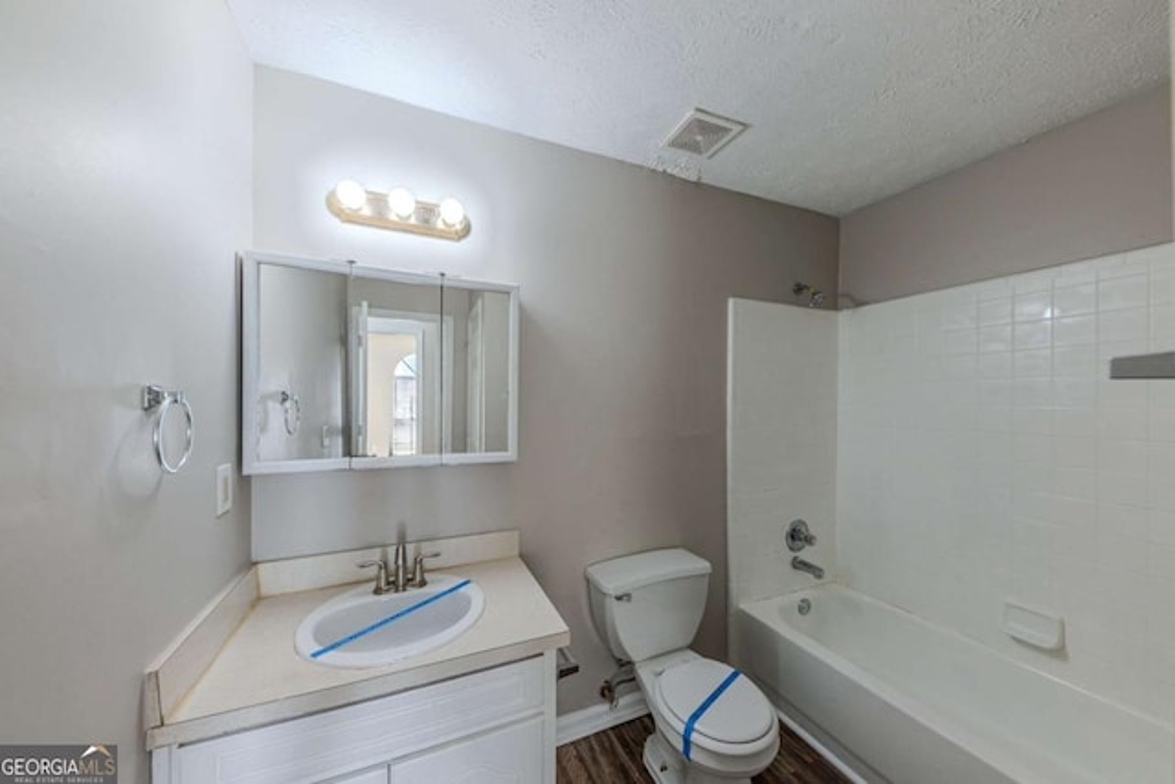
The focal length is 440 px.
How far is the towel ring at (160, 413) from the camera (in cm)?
83.7
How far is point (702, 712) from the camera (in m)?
1.40
